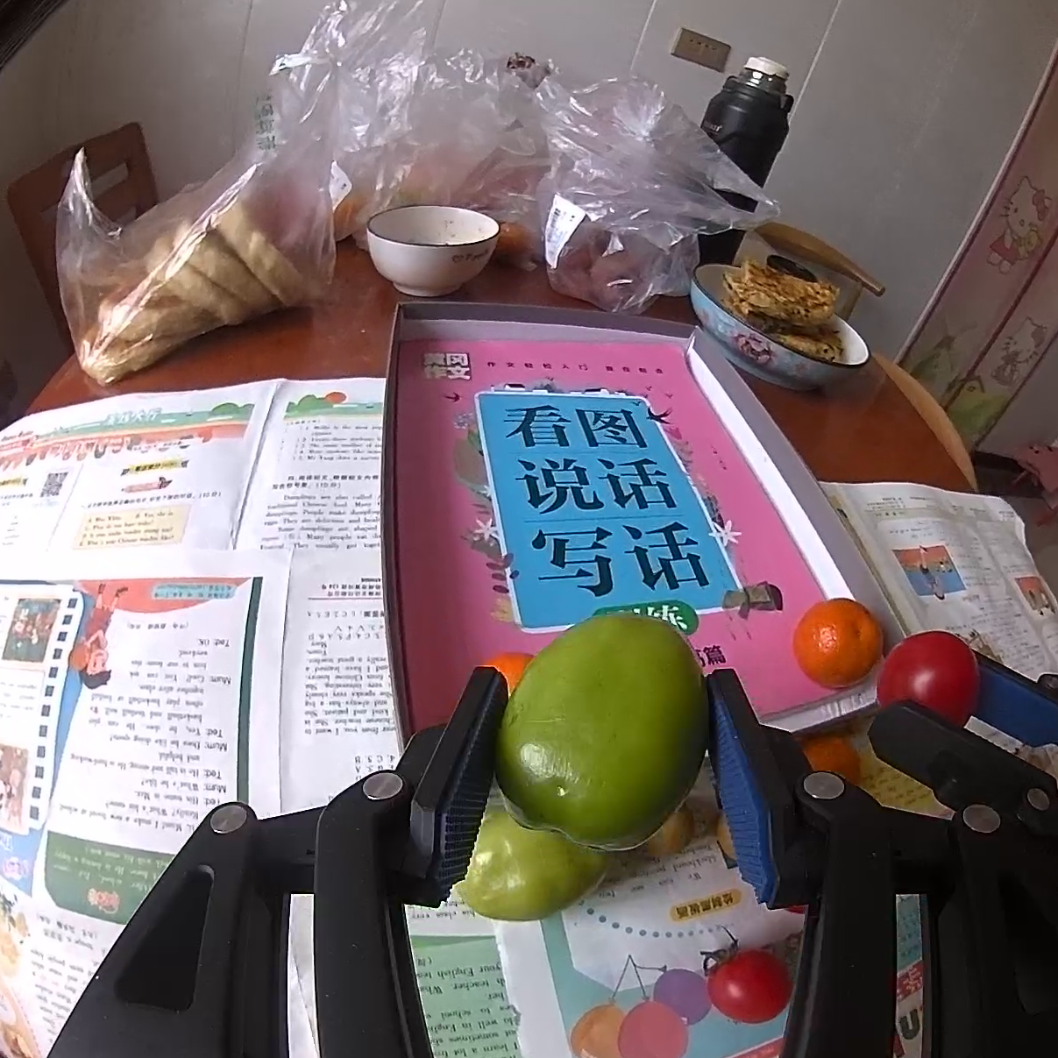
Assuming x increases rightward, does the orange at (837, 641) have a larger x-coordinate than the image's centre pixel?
Yes

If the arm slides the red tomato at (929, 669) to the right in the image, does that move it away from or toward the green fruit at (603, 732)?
Away from

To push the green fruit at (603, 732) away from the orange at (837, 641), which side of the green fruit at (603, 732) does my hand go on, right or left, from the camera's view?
Right

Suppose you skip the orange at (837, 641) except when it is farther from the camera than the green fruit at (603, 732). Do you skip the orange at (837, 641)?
No

